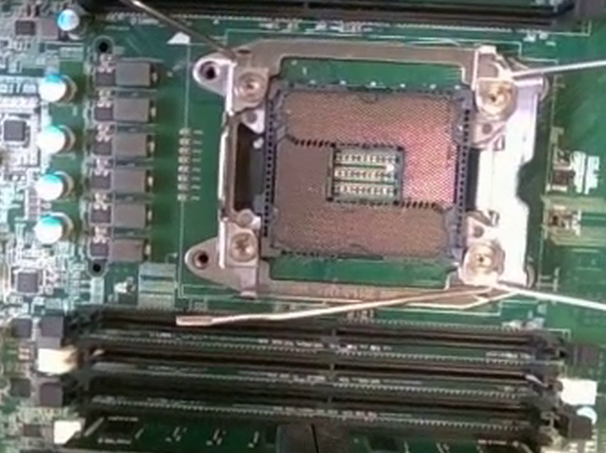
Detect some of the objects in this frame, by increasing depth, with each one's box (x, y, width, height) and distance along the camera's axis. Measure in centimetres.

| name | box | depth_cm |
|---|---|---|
| black memory slot | [74, 306, 492, 54] | 20.5 |
| black memory slot | [77, 370, 479, 43] | 21.2 |

